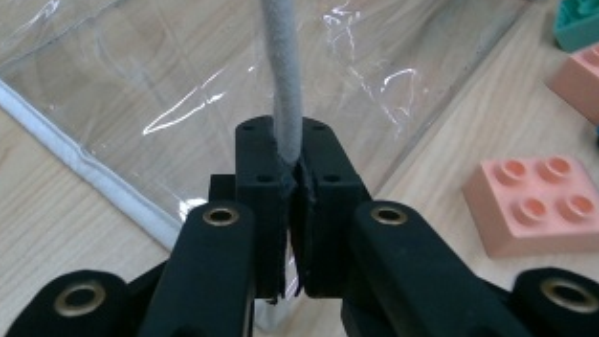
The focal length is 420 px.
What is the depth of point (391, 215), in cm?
8.0
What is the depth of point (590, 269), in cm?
15.1
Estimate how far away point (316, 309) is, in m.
0.145
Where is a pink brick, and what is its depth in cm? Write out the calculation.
Position in the image: (536, 205)
Endpoints: (541, 159), (547, 251)
Size in the image = √((547 - 541)² + (251 - 159)²) = 92 px
True size ≈ 3.3 cm
Depth = focal length · true size / size in the image = 420 · 3.3 / 92 = 15.1 cm
